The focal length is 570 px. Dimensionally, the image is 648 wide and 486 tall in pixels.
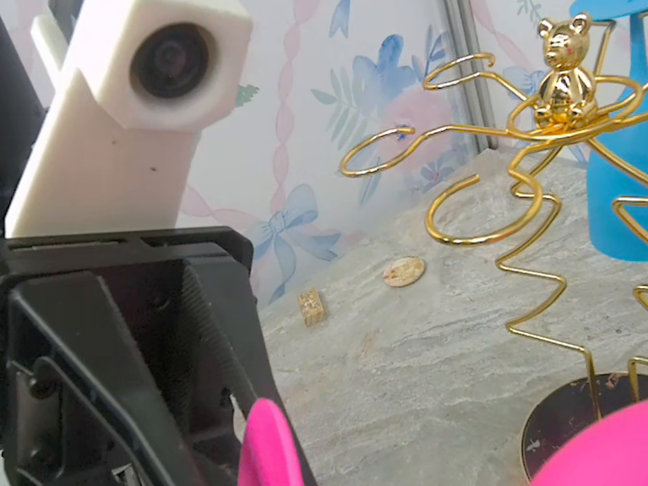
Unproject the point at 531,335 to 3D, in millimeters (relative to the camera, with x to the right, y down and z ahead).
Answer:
(211, 92, 580)

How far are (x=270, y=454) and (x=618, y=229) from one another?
38.8 centimetres

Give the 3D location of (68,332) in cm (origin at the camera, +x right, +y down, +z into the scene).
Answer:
(-6.1, 2.0, 13.3)

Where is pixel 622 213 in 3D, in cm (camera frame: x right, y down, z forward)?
(19.8, -1.6, 38.5)

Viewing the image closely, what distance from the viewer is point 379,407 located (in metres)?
0.597

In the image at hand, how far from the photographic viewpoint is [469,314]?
66.2 cm

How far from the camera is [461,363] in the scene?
605 mm

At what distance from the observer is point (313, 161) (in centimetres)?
87.8

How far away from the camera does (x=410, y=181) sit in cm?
98.1

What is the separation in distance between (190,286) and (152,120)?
0.151 feet

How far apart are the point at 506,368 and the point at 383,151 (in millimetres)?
454

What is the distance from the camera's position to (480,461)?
0.498 metres

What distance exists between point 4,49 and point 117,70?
0.322ft

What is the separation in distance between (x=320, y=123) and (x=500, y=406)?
0.486 meters

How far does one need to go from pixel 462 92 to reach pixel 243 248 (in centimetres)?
84.2

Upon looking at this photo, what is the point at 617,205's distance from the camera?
39.4cm

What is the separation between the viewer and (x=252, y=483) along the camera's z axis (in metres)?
0.117

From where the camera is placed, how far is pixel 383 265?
2.662ft
